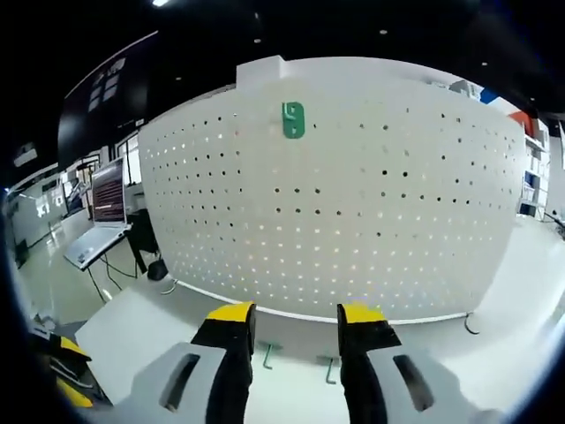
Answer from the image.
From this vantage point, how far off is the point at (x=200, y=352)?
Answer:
The point at (x=200, y=352) sits 0.049 meters from the camera.
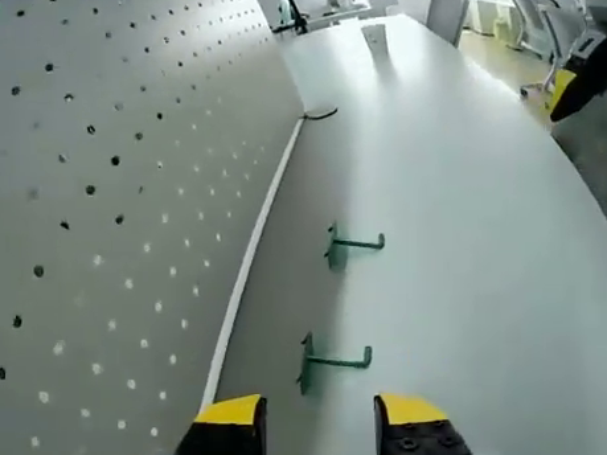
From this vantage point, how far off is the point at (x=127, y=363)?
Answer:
The point at (x=127, y=363) sits 0.121 meters from the camera.
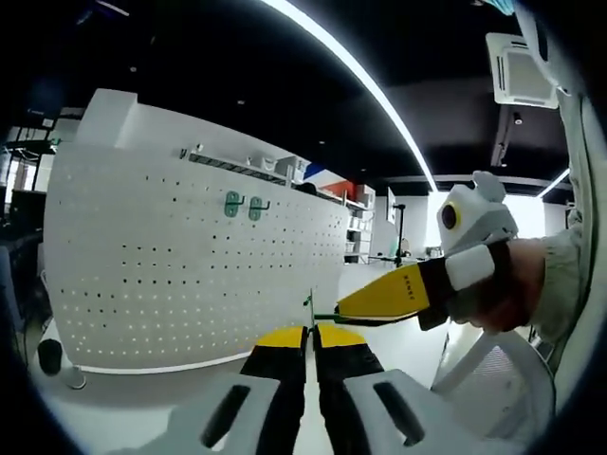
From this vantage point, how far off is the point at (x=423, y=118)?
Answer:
The point at (x=423, y=118) sits 2.255 meters from the camera.
